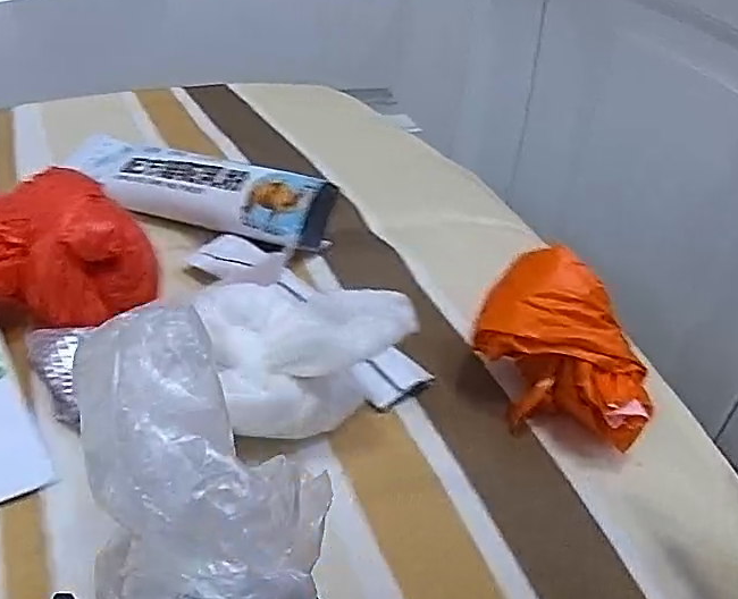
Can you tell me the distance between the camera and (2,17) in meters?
0.454

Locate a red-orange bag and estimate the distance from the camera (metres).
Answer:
[51,245], 0.181 metres

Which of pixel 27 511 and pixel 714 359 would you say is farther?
pixel 714 359

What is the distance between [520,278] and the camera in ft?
0.649

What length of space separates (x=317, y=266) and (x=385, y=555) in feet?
0.407

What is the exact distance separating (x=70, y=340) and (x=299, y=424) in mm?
69

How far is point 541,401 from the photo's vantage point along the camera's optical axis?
191mm

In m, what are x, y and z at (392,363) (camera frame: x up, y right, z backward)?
(-0.018, 0.007, -0.205)

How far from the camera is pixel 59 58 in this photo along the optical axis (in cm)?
49.8

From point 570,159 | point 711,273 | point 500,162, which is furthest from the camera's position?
point 500,162

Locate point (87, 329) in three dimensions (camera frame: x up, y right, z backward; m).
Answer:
(-0.007, -0.078, -0.184)

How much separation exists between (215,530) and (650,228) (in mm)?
603

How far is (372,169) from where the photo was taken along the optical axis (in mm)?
341

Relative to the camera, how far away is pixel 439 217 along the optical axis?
1.004 feet

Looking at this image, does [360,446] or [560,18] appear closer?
[360,446]

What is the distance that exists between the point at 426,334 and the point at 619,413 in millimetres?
72

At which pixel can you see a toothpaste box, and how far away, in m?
(210, 190), 0.253 m

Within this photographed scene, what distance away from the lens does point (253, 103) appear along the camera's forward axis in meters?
0.410

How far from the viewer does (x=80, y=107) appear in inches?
15.29

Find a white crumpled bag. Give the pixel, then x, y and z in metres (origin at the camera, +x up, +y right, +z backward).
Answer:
[299,357], at (-0.014, -0.016, -0.163)

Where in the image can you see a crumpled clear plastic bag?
[174,482]
